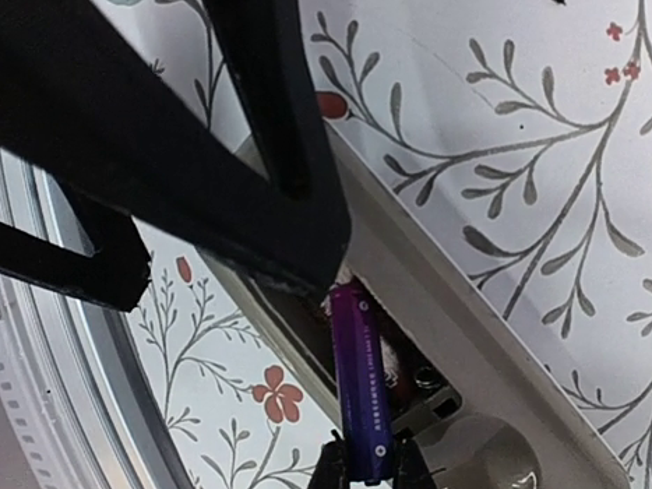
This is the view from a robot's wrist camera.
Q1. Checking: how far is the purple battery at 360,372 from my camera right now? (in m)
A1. approximately 0.095m

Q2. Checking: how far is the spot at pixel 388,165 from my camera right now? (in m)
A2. approximately 0.113m

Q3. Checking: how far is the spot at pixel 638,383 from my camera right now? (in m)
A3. approximately 0.095m

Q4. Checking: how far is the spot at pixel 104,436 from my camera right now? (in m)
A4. approximately 0.188m

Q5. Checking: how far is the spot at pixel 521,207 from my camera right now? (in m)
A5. approximately 0.102m

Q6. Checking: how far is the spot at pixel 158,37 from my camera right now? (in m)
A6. approximately 0.139m

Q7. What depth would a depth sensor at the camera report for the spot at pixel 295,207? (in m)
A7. approximately 0.068m

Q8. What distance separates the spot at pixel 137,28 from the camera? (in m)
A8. approximately 0.144m

